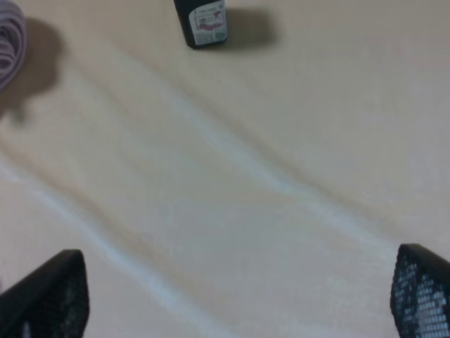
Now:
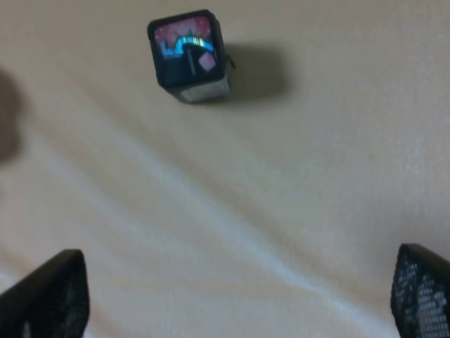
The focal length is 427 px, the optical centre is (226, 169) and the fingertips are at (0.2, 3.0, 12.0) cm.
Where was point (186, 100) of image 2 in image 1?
[192, 37]
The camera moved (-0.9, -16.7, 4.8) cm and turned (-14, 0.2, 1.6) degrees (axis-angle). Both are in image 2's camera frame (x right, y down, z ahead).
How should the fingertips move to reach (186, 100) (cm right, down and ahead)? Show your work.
Same point in image 1: (192, 37)
Lens distortion: small
Corrected for the turn = (192, 37) rotated by (14, -0.2, -1.6) degrees = (181, -88)
Parallax in y = -88 - 100 = -188 px
Pixels from centre = -88 - 169 = -257 px
Depth = (focal length × move down - pixels from centre × move ahead) / parallax = (427 × (-16.7) - (-257) × 4.8) / (-188) = (-7130.9 - (-1233.6)) / (-188) = -5897.3 / (-188) = 31.4 cm
Right of the camera = (x - centre x) × depth / focal length = (186 - 226) × 31.4 / 427 = -2.9 cm
Down from the camera = (y - centre y) × depth / focal length = (100 - 169) × 31.4 / 427 = -5.1 cm
From the fingertips = (right, down, depth) - fingertips = (-2.9, -5.1, 31.4) - (0.2, 3.0, 12.0) = (-3.1, -8.1, 19.4) cm
Would closing now pinch that exact spot? no
